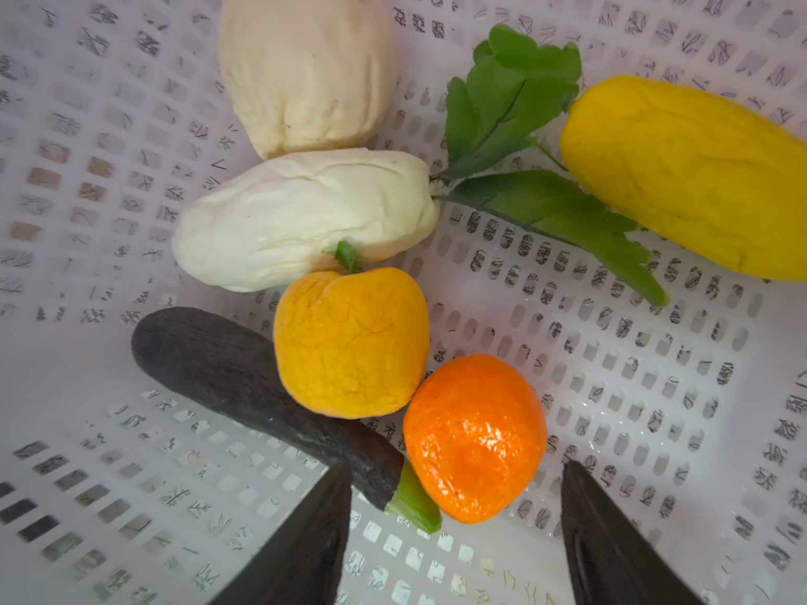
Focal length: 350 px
To pan the camera from the yellow toy fruit @ [685, 160] toward the orange fruit @ [474, 424], which way should it not turn, left or right?
Answer:
right
If this photo were flipped vertically, which side would the white basket @ [757, 413] be on, right or left?
Answer:
right
Horizontally in the camera view, the space between the yellow toy fruit @ [685, 160] and the orange fruit @ [474, 424] lies on which side of the orange fruit @ [474, 424], right or left?
Answer:
right
Should someone behind the camera, looking the same way, grab the white basket @ [757, 413] with their right or left hand if they want to reach across their body?
Answer:
left
